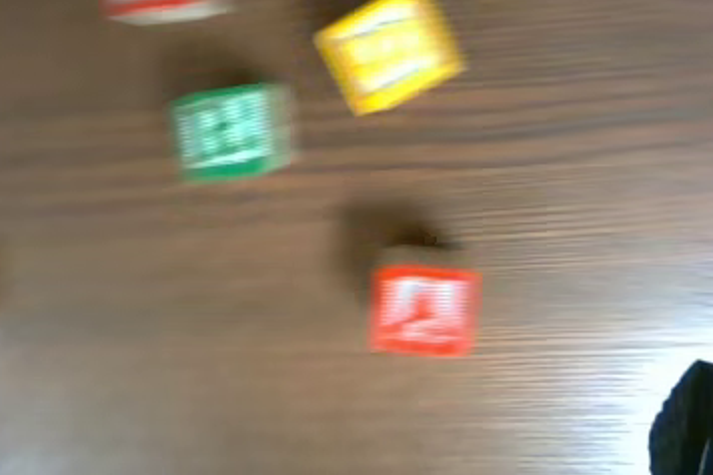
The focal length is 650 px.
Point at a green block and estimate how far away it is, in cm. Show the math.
Pixel: (231, 121)
Edges: (227, 90), (242, 177)
Size in the image = √((242 - 227)² + (177 - 90)²) = 88 px
Real size ≈ 3.0 cm
Distance from the camera = focal length · real size / size in the image = 650 · 3.0 / 88 = 22.2 cm
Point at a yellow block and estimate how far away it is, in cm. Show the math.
Pixel: (391, 53)
Edges: (367, 6), (411, 96)
Size in the image = √((411 - 367)² + (96 - 6)²) = 100 px
Real size ≈ 3.2 cm
Distance from the camera = focal length · real size / size in the image = 650 · 3.2 / 100 = 20.8 cm
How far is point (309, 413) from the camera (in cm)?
27.0
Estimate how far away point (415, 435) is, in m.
0.263
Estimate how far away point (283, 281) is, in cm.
26.2
